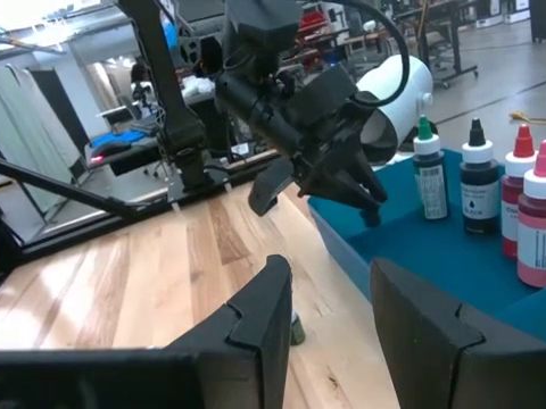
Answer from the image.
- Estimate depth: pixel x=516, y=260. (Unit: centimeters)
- 33 centimeters.
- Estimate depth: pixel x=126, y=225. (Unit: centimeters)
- 73 centimeters.
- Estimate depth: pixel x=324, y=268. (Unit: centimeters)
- 41 centimeters.
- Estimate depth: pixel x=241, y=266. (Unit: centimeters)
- 46 centimeters.
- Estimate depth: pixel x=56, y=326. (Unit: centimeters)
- 47 centimeters.
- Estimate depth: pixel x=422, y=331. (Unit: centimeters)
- 7 centimeters.
